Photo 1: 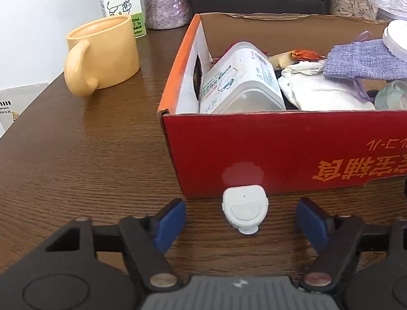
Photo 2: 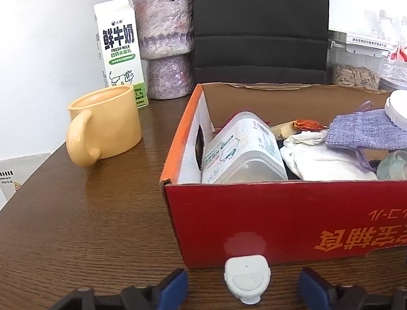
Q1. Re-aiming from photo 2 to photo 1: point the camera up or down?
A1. down

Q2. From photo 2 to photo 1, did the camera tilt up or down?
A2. down

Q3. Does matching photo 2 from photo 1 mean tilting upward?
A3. yes

